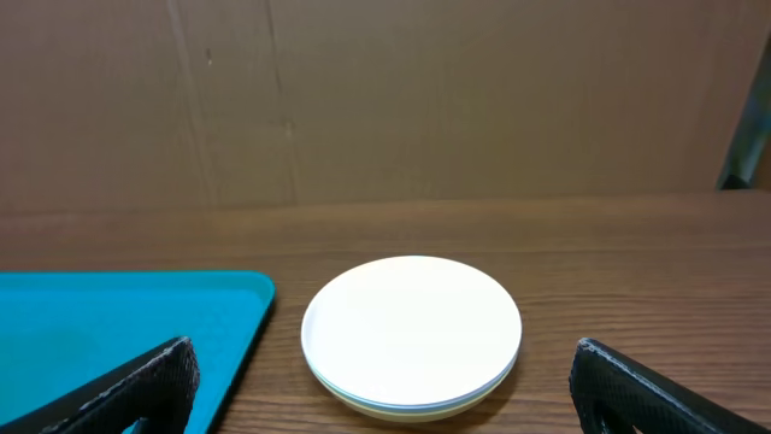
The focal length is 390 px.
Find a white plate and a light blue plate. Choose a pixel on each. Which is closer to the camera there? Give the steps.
White plate: at (413, 323), depth: about 35.8 cm
Light blue plate: at (84, 320), depth: about 40.1 cm
Depths: 35.8 < 40.1
Answer: white plate
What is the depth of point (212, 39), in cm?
55.4
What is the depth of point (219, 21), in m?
0.54
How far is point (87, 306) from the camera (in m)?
0.42
